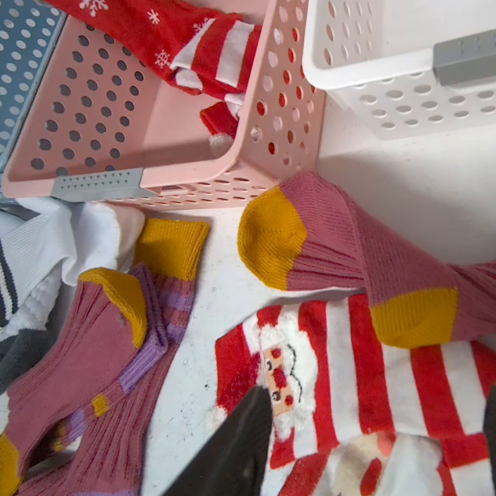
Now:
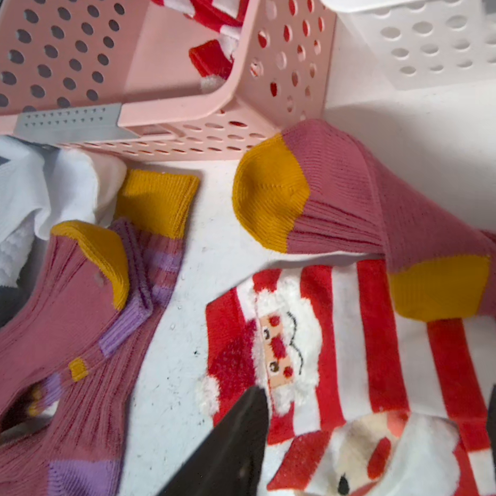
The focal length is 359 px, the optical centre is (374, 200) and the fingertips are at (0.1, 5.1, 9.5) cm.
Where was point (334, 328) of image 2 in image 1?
[328, 357]
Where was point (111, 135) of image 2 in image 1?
[133, 193]
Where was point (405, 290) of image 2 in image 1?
[385, 321]
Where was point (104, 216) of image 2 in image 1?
[124, 262]
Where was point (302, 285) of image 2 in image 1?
[300, 320]
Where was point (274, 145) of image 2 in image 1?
[274, 195]
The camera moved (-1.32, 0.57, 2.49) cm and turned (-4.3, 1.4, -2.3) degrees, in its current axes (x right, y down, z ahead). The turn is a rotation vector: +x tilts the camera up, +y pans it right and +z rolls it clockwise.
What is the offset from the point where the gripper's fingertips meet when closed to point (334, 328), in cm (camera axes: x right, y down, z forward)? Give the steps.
In image 1: (328, 357)
Lens distortion: small
Corrected for the turn = (328, 357) rotated by (4.3, -1.4, 2.3) degrees = (315, 324)
Parallax in x = 315 - 334 = -19 px
Pixels from centre = 315 - 374 = -59 px
Depth = (focal length * move right - pixels from centre * move ahead) / parallax = (359 * (-1.32) - (-59) * 2.49) / (-19) = (-473.88 - (-146.91)) / (-19) = -326.97 / (-19) = 17.2 cm
Right of the camera ~ -1.9 cm
Down from the camera ~ 5.7 cm
From the fingertips = (right, down, depth) - fingertips = (-1.9, 5.7, 17.2) - (0.1, 5.1, 9.5) = (-2.0, 0.6, 7.7) cm
Between the fingers? no
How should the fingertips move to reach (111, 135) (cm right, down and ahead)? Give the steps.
In image 1: (133, 193)
Lens distortion: small, but non-square pixels can throw off triangulation
Depth by eye ~ 17.5 cm
Right of the camera ~ -12.9 cm
Down from the camera ~ -3.0 cm
From the fingertips = (right, down, depth) - fingertips = (-12.9, -3.0, 17.5) - (0.1, 5.1, 9.5) = (-13.0, -8.1, 8.0) cm
Between the fingers? no
